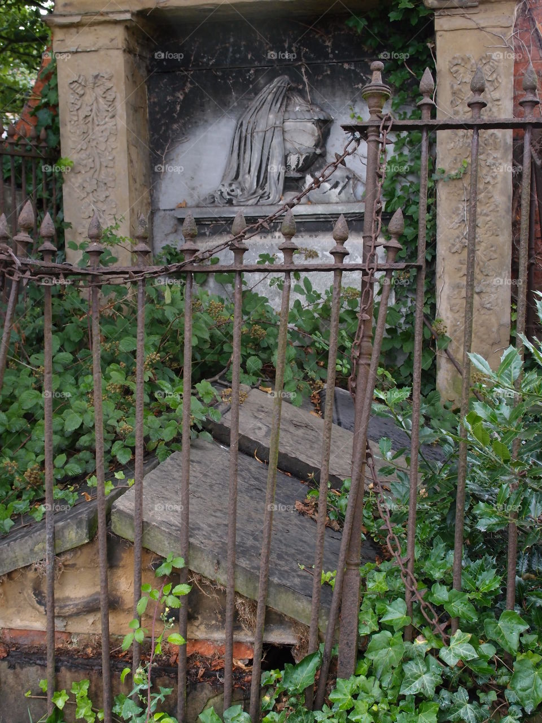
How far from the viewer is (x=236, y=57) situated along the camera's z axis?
222 inches

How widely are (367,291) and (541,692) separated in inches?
50.0

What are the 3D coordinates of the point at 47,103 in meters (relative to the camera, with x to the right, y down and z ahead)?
(-1.87, -2.15, 5.51)

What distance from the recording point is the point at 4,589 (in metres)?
2.42

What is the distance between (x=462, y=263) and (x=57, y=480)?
323 cm

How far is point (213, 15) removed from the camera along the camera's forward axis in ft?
17.4

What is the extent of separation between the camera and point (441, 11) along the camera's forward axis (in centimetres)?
465

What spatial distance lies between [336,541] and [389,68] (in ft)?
13.4

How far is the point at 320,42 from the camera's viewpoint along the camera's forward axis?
5.49 m

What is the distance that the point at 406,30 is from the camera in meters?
5.21

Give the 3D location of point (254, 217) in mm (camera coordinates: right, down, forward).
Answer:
(-135, -1209, 5547)

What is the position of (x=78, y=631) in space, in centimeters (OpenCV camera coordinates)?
(-70, 98, 240)

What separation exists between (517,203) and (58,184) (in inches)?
143

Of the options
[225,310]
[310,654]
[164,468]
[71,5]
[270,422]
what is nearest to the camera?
[310,654]

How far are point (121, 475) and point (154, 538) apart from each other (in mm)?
620

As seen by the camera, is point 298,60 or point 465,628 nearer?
point 465,628

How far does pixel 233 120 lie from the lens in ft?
18.7

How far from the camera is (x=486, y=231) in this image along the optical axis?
4691 mm

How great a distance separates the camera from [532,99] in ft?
6.66

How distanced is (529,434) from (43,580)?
175 cm

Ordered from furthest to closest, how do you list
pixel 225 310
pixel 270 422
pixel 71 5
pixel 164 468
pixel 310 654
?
pixel 71 5 → pixel 225 310 → pixel 270 422 → pixel 164 468 → pixel 310 654

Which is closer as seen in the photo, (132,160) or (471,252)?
(471,252)

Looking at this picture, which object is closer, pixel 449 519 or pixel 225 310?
pixel 449 519
